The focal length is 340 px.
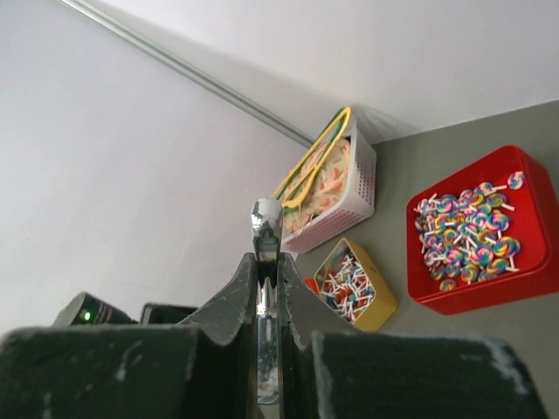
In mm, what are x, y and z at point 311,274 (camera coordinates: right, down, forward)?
(81, 157, 864)

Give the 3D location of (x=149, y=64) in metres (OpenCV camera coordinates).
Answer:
(-0.342, -0.391, 0.896)

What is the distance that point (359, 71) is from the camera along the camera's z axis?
0.627 metres

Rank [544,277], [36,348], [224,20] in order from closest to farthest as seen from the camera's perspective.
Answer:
[36,348] → [544,277] → [224,20]

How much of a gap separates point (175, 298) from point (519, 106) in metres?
0.892

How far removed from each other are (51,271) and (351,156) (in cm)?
77.5

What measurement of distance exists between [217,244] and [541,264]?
2.579 ft

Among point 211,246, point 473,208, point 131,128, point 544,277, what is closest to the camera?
point 544,277

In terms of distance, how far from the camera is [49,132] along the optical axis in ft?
2.707

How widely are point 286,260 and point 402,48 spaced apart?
515mm

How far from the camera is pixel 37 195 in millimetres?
823

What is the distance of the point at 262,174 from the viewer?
102.3 centimetres

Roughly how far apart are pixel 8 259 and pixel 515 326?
1012 mm

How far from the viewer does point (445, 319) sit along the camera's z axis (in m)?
0.477

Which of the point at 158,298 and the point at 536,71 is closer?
the point at 536,71

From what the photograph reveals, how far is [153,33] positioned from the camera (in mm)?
857

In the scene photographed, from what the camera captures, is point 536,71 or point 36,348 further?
point 536,71

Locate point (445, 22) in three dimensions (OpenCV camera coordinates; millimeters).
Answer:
(218, -250, 444)

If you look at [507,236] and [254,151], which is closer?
[507,236]

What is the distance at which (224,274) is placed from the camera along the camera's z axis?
3.292 feet

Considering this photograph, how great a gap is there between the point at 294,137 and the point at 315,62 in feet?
1.236

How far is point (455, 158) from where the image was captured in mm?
602

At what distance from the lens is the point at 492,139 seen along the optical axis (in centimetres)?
54.9
